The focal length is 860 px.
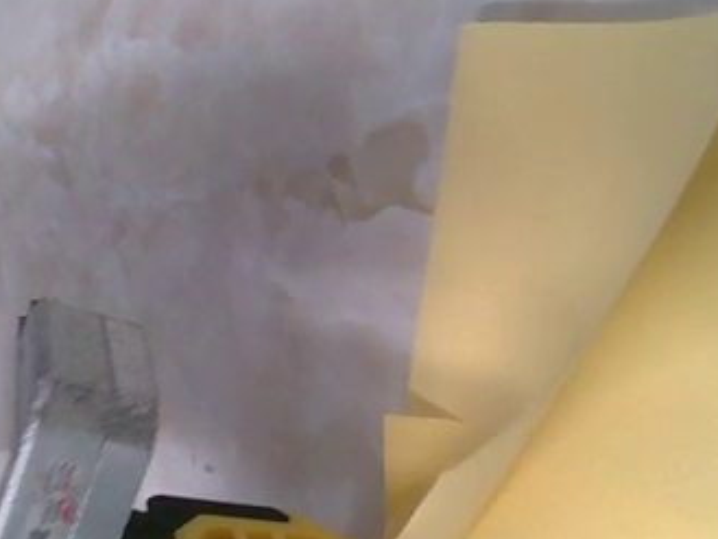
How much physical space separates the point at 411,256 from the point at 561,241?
0.047 metres

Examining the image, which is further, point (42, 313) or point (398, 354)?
point (398, 354)

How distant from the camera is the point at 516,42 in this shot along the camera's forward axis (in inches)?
8.42

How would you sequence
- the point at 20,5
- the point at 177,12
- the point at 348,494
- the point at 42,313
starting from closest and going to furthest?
1. the point at 42,313
2. the point at 348,494
3. the point at 177,12
4. the point at 20,5

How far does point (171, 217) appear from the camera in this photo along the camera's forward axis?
1.064 ft

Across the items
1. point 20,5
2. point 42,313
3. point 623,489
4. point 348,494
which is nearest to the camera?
point 42,313

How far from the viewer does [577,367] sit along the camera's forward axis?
20.0 centimetres

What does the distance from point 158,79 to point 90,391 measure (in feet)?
0.691

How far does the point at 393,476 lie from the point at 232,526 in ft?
0.162

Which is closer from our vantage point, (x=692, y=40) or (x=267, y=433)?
(x=692, y=40)

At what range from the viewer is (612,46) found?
0.196 meters

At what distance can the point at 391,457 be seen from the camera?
0.240m

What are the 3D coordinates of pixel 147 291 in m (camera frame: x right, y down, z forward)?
(-0.084, 0.009, 0.335)

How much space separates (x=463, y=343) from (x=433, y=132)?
57 millimetres

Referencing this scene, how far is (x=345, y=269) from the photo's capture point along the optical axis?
0.255 m

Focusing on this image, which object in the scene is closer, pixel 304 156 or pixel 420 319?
pixel 420 319

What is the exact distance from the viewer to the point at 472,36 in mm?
223

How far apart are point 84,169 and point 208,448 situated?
149mm

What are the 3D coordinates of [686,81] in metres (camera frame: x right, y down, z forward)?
(0.067, -0.038, 0.184)

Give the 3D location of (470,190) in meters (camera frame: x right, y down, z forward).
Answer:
(0.028, -0.020, 0.223)

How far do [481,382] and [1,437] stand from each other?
0.119m

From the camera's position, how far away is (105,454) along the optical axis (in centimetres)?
15.1

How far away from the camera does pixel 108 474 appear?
0.502ft
